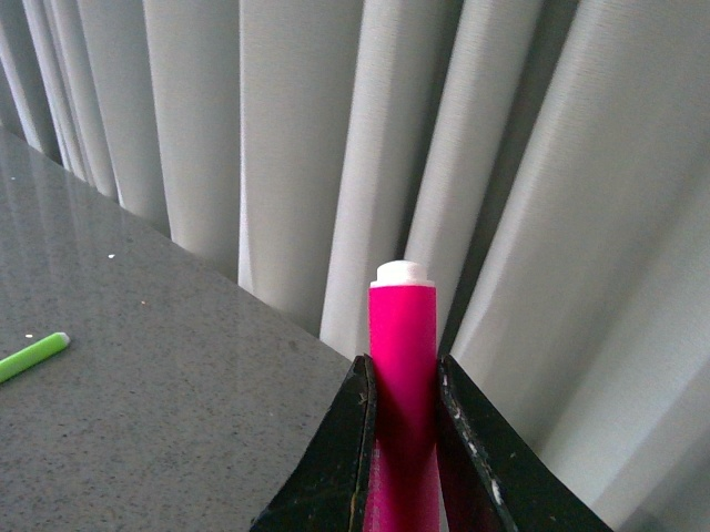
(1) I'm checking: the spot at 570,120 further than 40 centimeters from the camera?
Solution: no
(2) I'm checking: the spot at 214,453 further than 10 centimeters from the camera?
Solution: yes
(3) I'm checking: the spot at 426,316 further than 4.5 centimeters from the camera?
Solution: yes
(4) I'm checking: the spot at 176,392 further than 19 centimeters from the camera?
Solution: yes
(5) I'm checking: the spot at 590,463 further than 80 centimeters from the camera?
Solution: no
